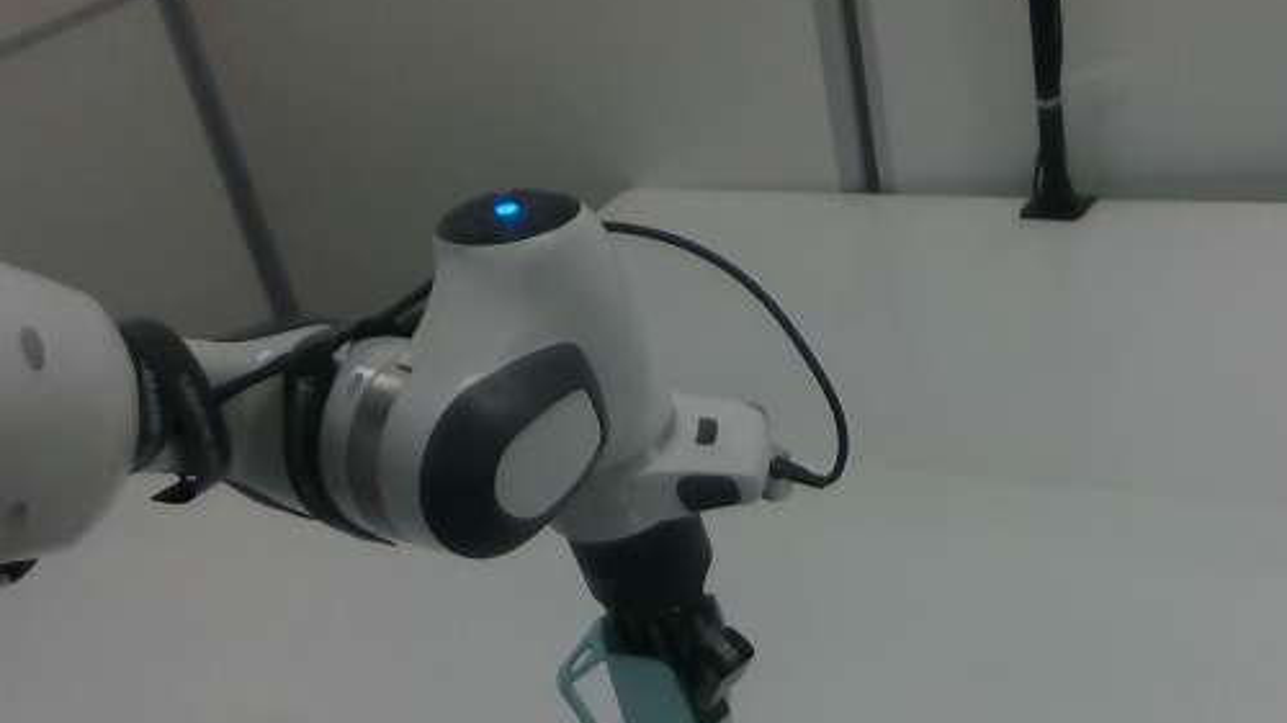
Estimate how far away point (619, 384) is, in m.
0.770
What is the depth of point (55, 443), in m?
0.514
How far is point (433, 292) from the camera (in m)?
0.720
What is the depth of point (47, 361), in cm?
51.1
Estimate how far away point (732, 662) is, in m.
0.876
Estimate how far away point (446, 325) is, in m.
0.708
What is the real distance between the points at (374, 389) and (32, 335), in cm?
20.5
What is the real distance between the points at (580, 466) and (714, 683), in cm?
20.0
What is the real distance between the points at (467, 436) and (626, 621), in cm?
28.0
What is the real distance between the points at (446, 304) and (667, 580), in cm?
20.9
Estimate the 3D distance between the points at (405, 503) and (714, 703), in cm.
30.2
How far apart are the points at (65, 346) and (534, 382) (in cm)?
22.7
